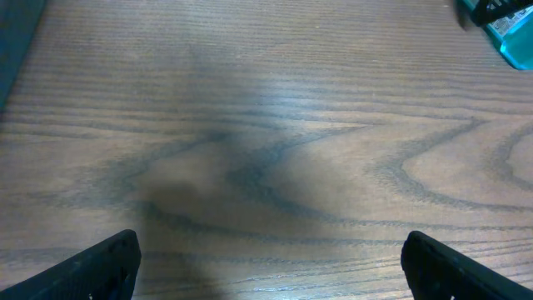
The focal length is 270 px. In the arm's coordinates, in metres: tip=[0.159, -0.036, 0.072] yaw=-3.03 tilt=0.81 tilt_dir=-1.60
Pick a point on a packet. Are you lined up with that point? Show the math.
Packet: pixel (512, 33)
Where the gripper would land if it went straight down: (247, 246)
Offset right in the picture ≈ 0.233 m
Offset up in the picture ≈ 0.182 m
Picture right, in the arm's axes = (cos(yaw), sin(yaw)) = (cos(-3.03), sin(-3.03)) = (-0.994, -0.111)
Picture up, in the arm's axes = (-sin(yaw), cos(yaw)) = (0.111, -0.994)
Move = offset right × picture right + offset up × picture up = 0.233 × (-0.994, -0.111) + 0.182 × (0.111, -0.994) = (-0.211, -0.207) m
Target = tip + move = (0.159, -0.036) + (-0.211, -0.207) = (-0.052, -0.243) m
Distance to move = √((-0.211)² + (-0.207)²) = 0.296 m
Lined up (within 0.02 m)? 0.296 ≥ 0.02, so no
